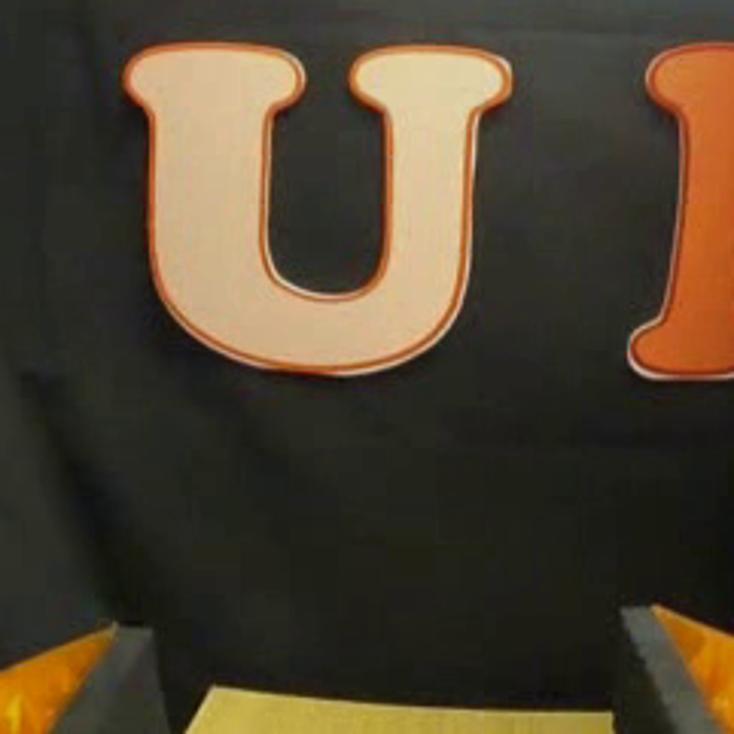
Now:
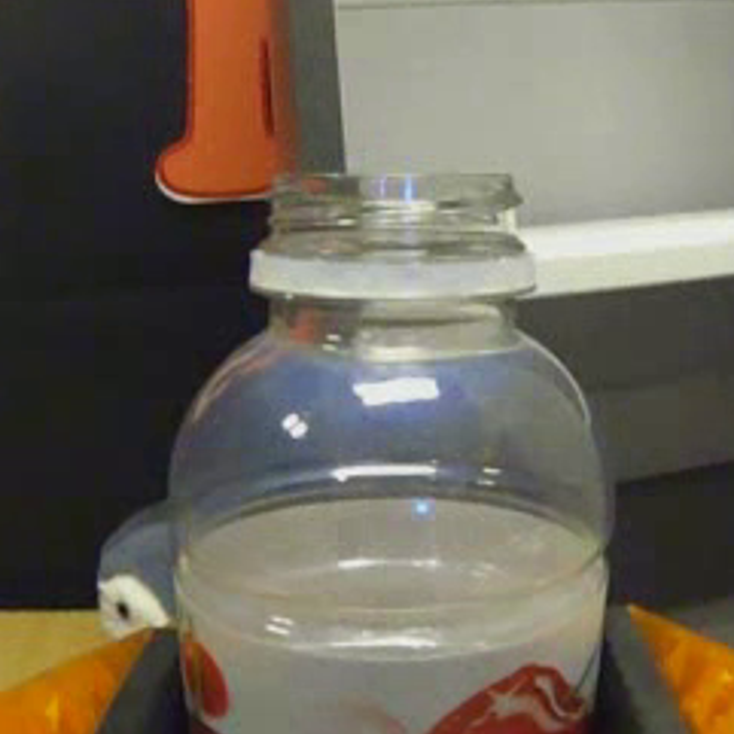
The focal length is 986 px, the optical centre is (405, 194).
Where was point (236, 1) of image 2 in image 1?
[729, 189]
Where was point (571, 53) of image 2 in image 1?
out of view
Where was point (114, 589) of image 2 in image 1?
out of view
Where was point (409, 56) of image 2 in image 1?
out of view
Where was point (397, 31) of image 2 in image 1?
out of view
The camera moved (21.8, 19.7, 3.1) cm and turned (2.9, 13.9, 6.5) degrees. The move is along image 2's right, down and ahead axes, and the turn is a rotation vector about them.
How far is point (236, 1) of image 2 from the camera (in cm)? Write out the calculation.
Same point in image 1: (729, 189)
Lens distortion: too large to triangulate
Depth: about 81.5 cm
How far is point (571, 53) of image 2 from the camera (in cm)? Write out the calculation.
Same point in image 1: out of view, so can't triangulate
Depth: about 66.2 cm
